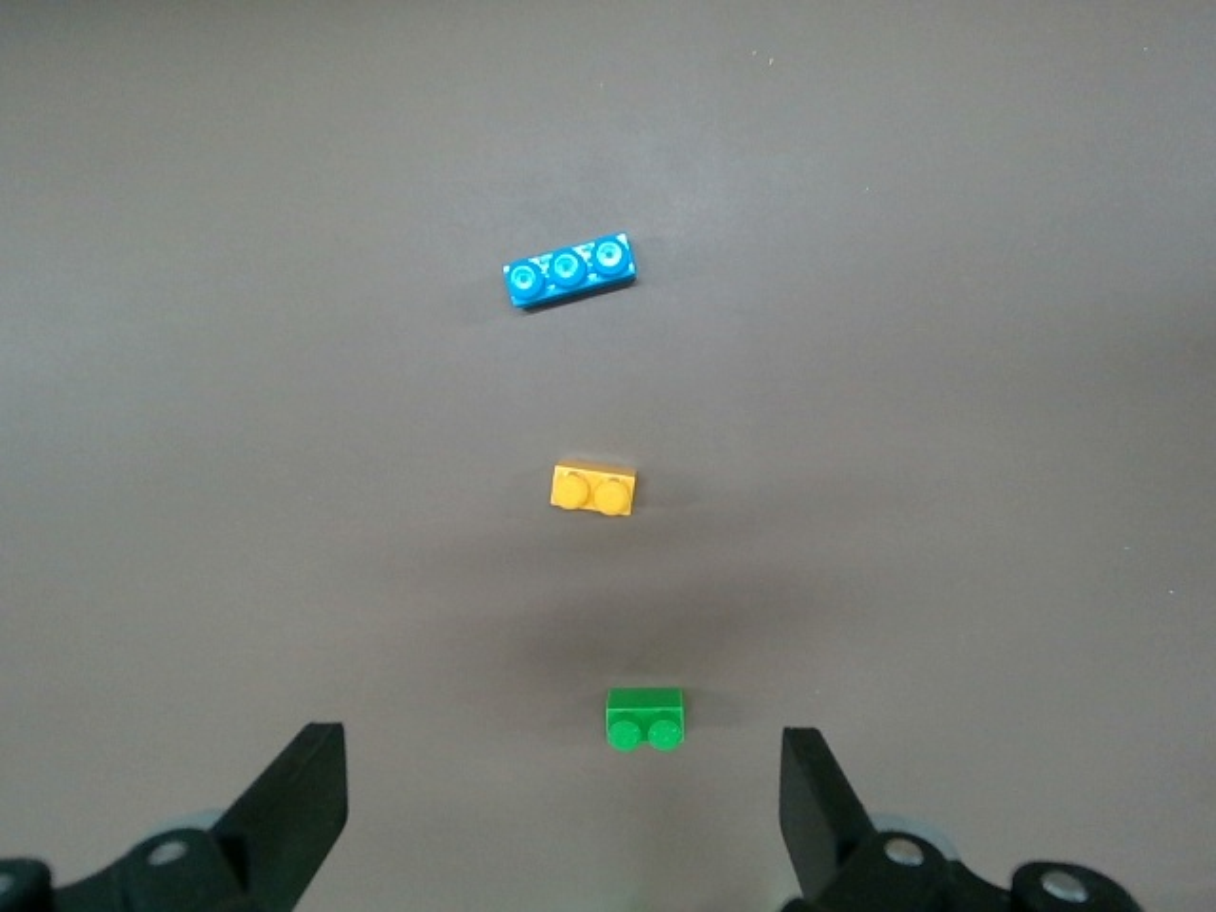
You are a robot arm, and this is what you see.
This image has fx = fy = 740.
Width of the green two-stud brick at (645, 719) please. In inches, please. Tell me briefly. 1.7 in wide.
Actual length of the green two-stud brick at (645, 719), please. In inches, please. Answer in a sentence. That's around 2.5 in.
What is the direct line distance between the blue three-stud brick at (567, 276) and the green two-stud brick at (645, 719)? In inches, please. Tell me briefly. About 13.9 in apart.
